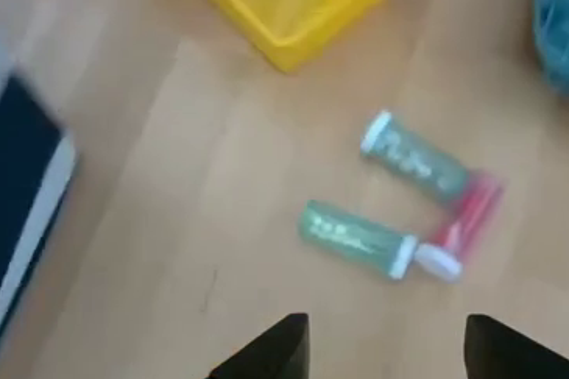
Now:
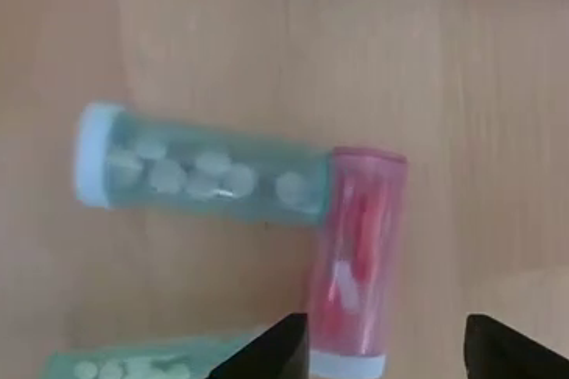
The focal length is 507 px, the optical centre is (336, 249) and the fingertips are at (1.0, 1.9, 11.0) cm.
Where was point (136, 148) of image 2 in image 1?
[389, 135]
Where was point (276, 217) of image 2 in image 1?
[431, 195]
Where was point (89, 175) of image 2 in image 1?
[367, 137]
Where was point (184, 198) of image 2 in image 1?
[398, 165]
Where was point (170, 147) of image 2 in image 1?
[403, 141]
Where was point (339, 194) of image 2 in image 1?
[467, 191]
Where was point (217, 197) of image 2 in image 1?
[412, 171]
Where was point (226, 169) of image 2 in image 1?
[420, 163]
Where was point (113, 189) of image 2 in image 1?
[371, 148]
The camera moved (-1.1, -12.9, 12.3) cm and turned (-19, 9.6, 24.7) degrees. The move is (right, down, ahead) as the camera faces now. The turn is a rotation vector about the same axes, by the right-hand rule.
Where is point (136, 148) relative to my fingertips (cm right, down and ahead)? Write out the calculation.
In image 1: (389, 135)
Lens distortion: small
Corrected for the turn = (389, 135) rotated by (19, -9.6, -24.7) degrees = (207, -54)
Shift in y = -54 - 148 = -202 px
Pixels from centre = -54 - 249 = -303 px
Depth = (focal length * move down - pixels from centre * move ahead) / shift = (507 * (-12.9) - (-303) * 12.3) / (-202) = (-6540.3 - (-3726.9)) / (-202) = -2813.4 / (-202) = 13.9 cm
Right of the camera = (x - centre x) * depth / focal length = (136 - 336) * 13.9 / 507 = -5.5 cm
Down from the camera = (y - centre y) * depth / focal length = (148 - 249) * 13.9 / 507 = -2.8 cm
Offset = (right, down, depth) - fingertips = (-5.5, -2.8, 13.9) - (1.0, 1.9, 11.0) = (-6.5, -4.7, 2.9) cm
If I closed now, would that point be between the fingertips? no
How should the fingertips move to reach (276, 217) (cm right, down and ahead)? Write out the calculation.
In image 1: (431, 195)
Lens distortion: small
Corrected for the turn = (431, 195) rotated by (19, -9.6, -24.7) degrees = (280, -2)
Shift in y = -2 - 217 = -219 px
Pixels from centre = -2 - 249 = -251 px
Depth = (focal length * move down - pixels from centre * move ahead) / shift = (507 * (-12.9) - (-251) * 12.3) / (-219) = (-6540.3 - (-3087.3)) / (-219) = -3453 / (-219) = 15.8 cm
Right of the camera = (x - centre x) * depth / focal length = (276 - 336) * 15.8 / 507 = -1.9 cm
Down from the camera = (y - centre y) * depth / focal length = (217 - 249) * 15.8 / 507 = -1.0 cm
Offset = (right, down, depth) - fingertips = (-1.9, -1.0, 15.8) - (1.0, 1.9, 11.0) = (-2.9, -2.9, 4.8) cm
If I closed now, would that point be between the fingertips? no
